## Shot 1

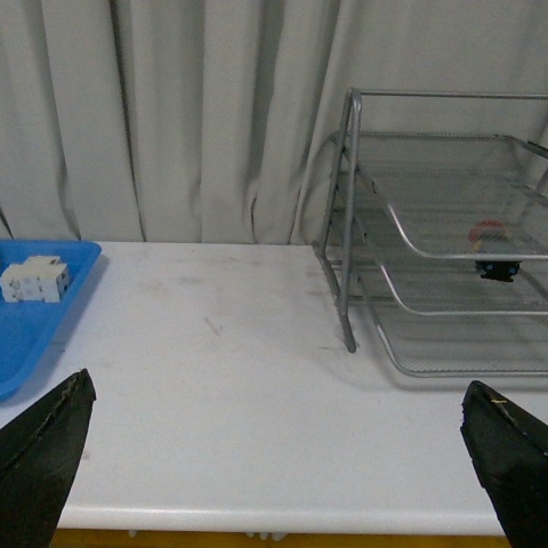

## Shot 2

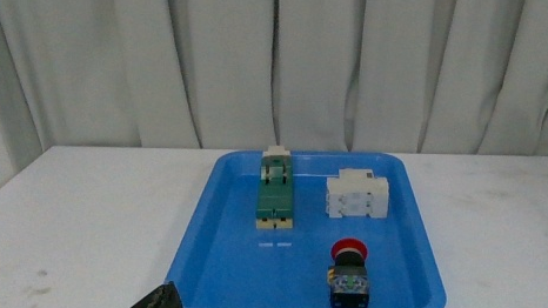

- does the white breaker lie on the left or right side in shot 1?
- left
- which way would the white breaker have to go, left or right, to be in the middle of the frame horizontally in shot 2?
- left
